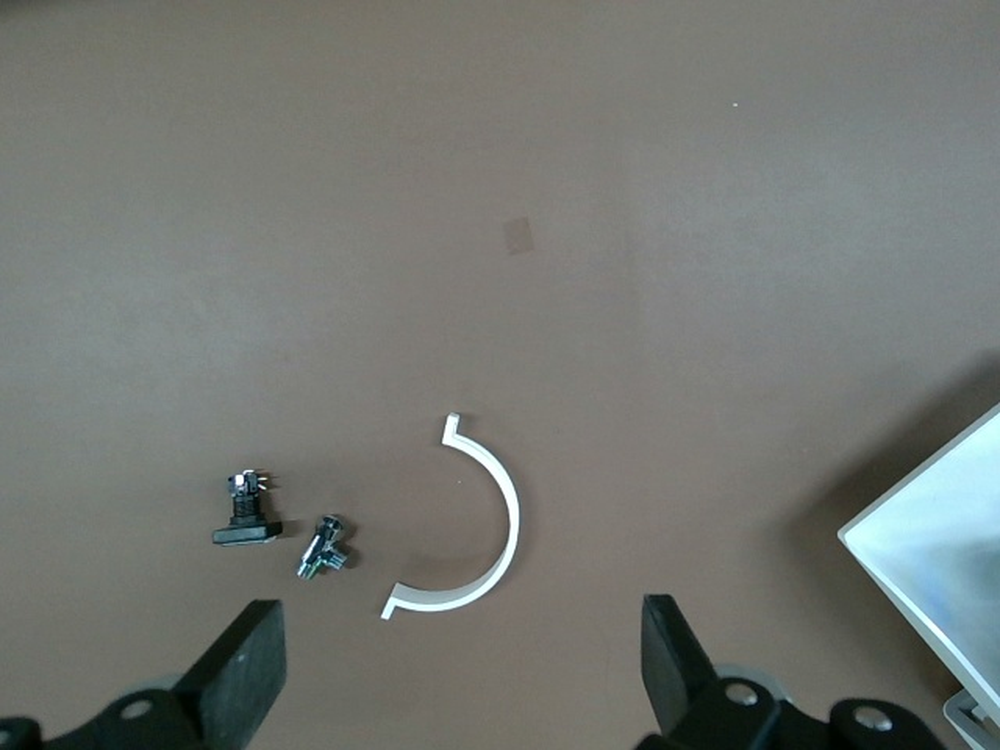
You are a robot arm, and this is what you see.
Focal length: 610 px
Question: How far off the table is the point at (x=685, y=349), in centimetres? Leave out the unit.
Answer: 0.0

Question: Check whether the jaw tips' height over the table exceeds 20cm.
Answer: yes

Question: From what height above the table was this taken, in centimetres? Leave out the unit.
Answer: 53.8

